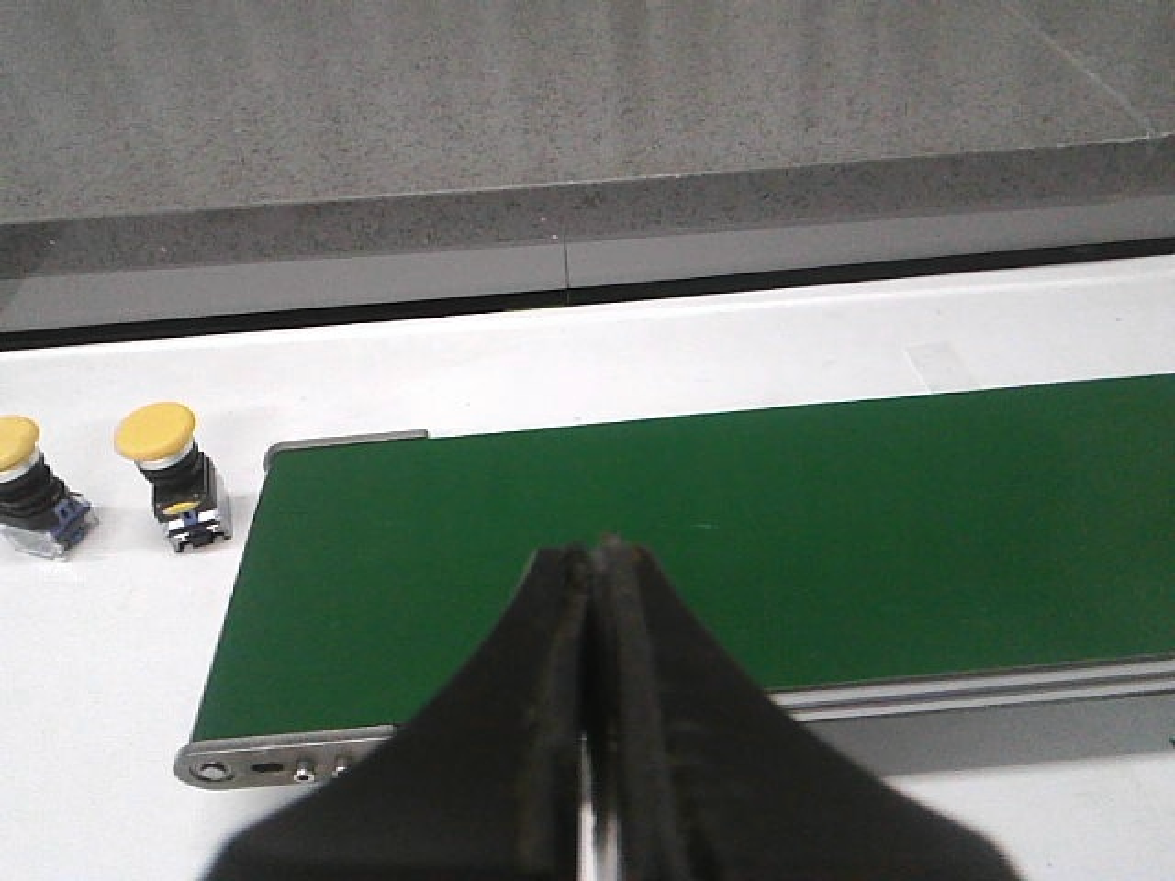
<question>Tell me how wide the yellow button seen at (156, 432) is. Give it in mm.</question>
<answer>Approx. 36mm.</answer>
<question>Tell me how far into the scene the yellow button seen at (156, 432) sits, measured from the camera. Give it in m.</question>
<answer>Approx. 0.442m.</answer>
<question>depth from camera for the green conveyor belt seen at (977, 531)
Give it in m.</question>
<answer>Approx. 0.376m.</answer>
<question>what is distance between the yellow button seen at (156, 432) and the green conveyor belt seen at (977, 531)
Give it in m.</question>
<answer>Approx. 0.380m.</answer>
